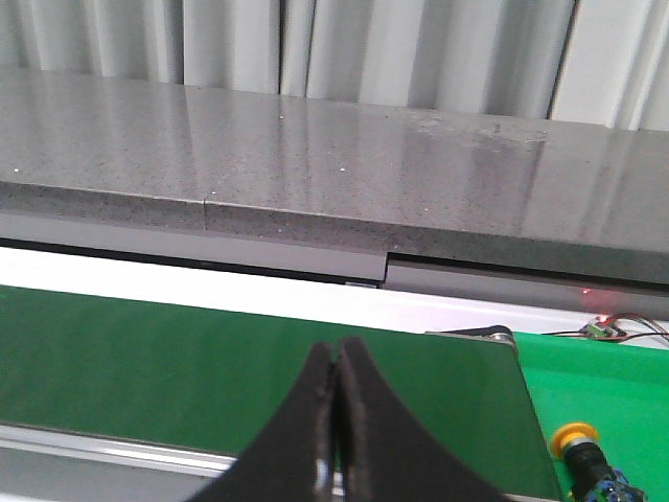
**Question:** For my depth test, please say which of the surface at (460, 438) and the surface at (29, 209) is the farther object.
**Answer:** The surface at (29, 209)

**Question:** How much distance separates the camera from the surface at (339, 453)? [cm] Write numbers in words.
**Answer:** Nine centimetres

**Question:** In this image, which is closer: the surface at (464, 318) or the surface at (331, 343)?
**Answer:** The surface at (331, 343)

